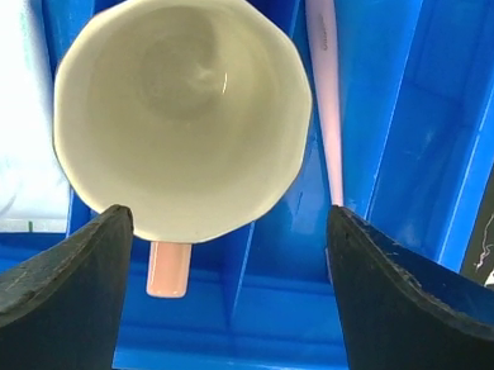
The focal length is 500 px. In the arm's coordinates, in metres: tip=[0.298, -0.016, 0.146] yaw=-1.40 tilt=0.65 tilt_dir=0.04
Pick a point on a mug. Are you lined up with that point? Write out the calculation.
Mug: at (183, 91)
Going straight down, the gripper lands at: (224, 193)
Error right in the image ≈ -0.014 m
Error up in the image ≈ 0.028 m
Image right, in the arm's axes = (cos(yaw), sin(yaw)) = (cos(-1.40), sin(-1.40)) = (0.170, -0.985)
Image up, in the arm's axes = (-sin(yaw), cos(yaw)) = (0.985, 0.170)
Move = error right × image right + error up × image up = -0.014 × (0.170, -0.985) + 0.028 × (0.985, 0.170) = (0.025, 0.019) m
Target = tip + move = (0.298, -0.016) + (0.025, 0.019) = (0.323, 0.003) m
Length of the move = √(0.025² + 0.019²) = 0.031 m
Lined up (within 0.02 m)? 0.031 ≥ 0.02, so no
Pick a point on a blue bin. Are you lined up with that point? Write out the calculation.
Blue bin: at (438, 10)
Going straight down, the gripper lands at: (224, 193)
Error right in the image ≈ 0.114 m
Error up in the image ≈ 0.067 m
Image right, in the arm's axes = (cos(yaw), sin(yaw)) = (cos(-1.40), sin(-1.40)) = (0.170, -0.985)
Image up, in the arm's axes = (-sin(yaw), cos(yaw)) = (0.985, 0.170)
Move = error right × image right + error up × image up = 0.114 × (0.170, -0.985) + 0.067 × (0.985, 0.170) = (0.085, -0.101) m
Target = tip + move = (0.298, -0.016) + (0.085, -0.101) = (0.383, -0.117) m
Length of the move = √(0.085² + (-0.101)²) = 0.132 m
Lined up (within 0.02 m)? 0.132 ≥ 0.02, so no
